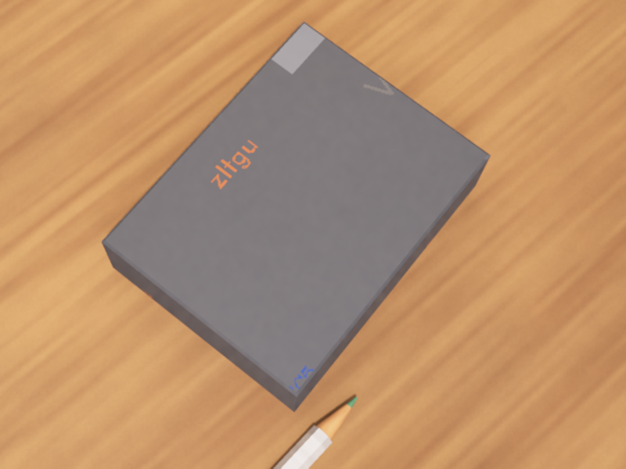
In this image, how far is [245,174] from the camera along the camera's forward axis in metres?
0.303

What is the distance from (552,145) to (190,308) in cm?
12.9

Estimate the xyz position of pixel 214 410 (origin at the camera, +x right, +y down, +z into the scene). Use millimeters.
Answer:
(-28, 51, 306)

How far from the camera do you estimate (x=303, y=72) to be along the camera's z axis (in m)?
0.315

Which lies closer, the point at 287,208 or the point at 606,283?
the point at 287,208

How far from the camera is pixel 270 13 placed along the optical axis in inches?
13.77

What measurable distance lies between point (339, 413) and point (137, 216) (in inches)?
3.14

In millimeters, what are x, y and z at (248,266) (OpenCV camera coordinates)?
(-18, 9, 294)

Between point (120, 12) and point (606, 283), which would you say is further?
point (120, 12)

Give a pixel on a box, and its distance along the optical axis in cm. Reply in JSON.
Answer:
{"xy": [296, 213], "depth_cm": 30.0}

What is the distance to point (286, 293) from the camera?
292mm

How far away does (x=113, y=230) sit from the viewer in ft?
0.971

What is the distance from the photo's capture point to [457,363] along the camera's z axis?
0.314 m

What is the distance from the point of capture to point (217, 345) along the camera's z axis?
302mm

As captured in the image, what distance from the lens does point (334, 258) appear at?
0.296 m

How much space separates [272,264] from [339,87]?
0.190ft

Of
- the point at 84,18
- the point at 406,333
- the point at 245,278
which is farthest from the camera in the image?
the point at 84,18

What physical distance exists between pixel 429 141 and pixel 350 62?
0.111 ft
